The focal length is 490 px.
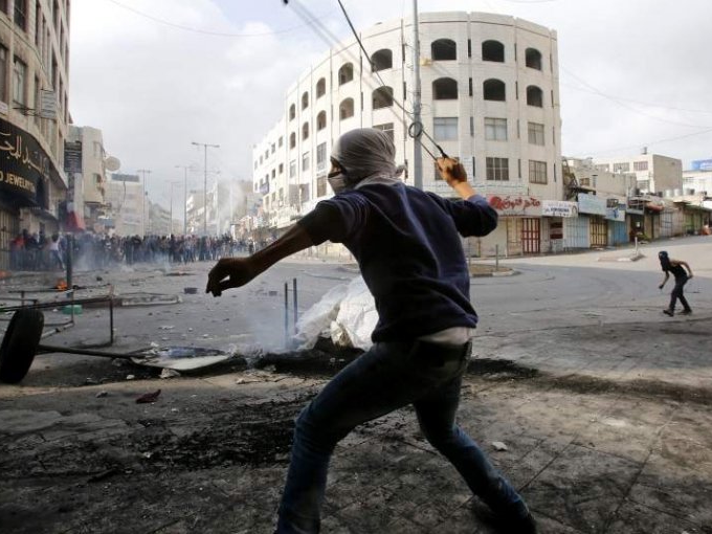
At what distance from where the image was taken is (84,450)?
9.41ft

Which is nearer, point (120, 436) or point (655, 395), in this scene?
point (120, 436)

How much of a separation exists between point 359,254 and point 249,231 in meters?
71.7

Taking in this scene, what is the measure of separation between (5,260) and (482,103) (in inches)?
1132

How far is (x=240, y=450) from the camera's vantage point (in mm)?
2827

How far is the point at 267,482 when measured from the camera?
2.38 meters

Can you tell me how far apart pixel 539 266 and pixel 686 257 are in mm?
7256

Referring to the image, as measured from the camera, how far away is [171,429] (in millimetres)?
3212

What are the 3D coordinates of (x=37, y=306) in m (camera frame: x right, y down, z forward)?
(-3.03, 0.37, 4.81)

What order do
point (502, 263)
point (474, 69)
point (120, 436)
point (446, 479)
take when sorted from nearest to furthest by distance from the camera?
point (446, 479) → point (120, 436) → point (502, 263) → point (474, 69)

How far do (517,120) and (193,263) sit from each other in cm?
2464

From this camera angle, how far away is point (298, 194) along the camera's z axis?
4482 centimetres

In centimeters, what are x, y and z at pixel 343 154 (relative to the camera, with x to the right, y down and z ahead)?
(-4, -41, 177)

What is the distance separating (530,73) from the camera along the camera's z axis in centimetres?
3462

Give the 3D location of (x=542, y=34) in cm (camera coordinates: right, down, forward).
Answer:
(1386, -1724, 3518)

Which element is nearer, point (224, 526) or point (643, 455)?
point (224, 526)

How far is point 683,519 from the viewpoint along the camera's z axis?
1.95m

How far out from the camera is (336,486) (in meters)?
2.32

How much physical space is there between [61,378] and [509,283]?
44.2 feet

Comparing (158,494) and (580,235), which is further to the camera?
(580,235)

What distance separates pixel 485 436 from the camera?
2947mm

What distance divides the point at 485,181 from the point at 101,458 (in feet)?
108

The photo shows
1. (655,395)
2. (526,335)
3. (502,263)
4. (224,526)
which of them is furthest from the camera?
(502,263)
